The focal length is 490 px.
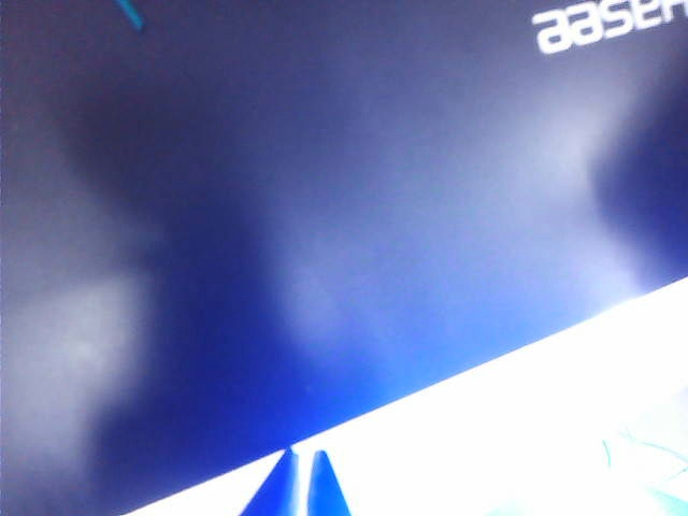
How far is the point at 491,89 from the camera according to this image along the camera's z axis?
11.6cm

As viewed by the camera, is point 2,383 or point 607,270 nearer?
point 2,383

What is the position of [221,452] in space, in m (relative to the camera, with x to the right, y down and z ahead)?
(-0.028, 0.041, 0.105)

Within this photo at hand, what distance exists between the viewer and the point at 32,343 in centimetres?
9.6

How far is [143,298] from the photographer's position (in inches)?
3.97

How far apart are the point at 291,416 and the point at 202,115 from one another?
6.8 cm

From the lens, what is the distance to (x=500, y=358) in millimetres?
120

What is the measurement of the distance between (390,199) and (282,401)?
0.051 metres

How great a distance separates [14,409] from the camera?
96mm

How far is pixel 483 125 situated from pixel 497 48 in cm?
1.8

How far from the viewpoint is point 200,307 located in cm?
10.4

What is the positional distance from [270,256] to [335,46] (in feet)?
0.158

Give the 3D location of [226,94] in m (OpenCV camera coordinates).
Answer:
(-0.027, -0.035, 0.104)

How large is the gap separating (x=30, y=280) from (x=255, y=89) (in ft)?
0.193

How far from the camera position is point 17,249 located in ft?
0.311

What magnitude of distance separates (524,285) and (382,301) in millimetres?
37

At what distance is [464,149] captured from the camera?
0.377 feet

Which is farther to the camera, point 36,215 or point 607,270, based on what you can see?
point 607,270

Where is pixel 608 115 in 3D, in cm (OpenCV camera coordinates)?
(6.4, -3.6, 12.3)

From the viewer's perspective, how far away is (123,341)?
0.100m
